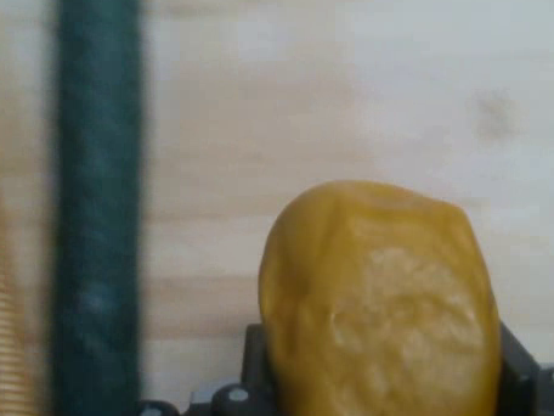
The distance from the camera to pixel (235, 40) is 31.4 centimetres.
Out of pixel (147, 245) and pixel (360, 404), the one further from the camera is pixel (147, 245).
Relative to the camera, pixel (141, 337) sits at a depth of 27.0 centimetres.
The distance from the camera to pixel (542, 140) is 29.8 centimetres.
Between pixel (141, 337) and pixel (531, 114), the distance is 17.6 centimetres.
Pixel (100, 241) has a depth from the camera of 26.7 centimetres.
